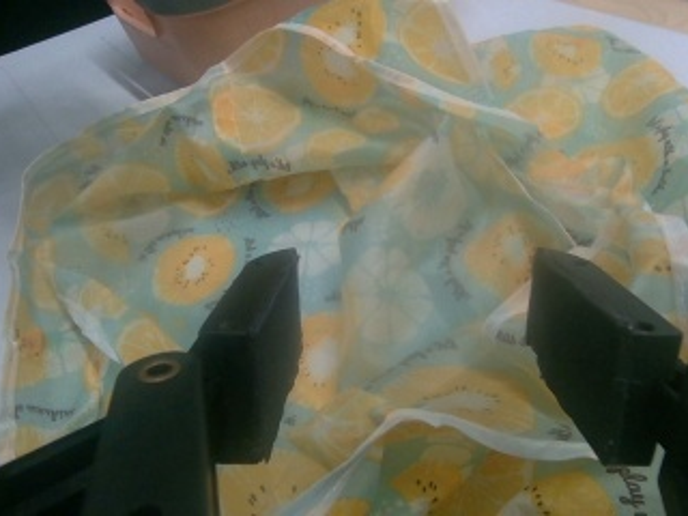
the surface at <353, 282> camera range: 195 millimetres.
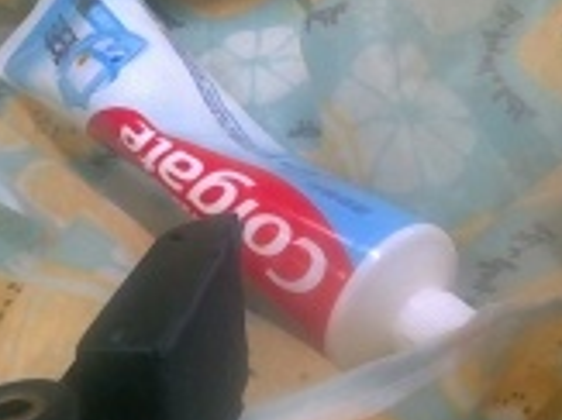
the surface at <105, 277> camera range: 185 millimetres.
